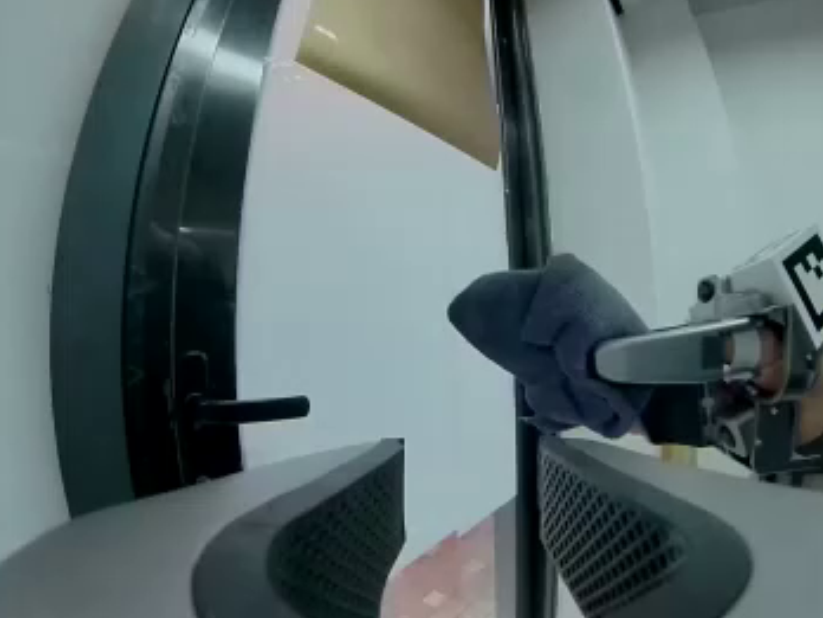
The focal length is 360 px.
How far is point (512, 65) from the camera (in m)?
1.051
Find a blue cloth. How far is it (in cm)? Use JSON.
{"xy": [538, 323], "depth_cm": 20.4}
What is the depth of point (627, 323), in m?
0.215
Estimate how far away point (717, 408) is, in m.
0.204
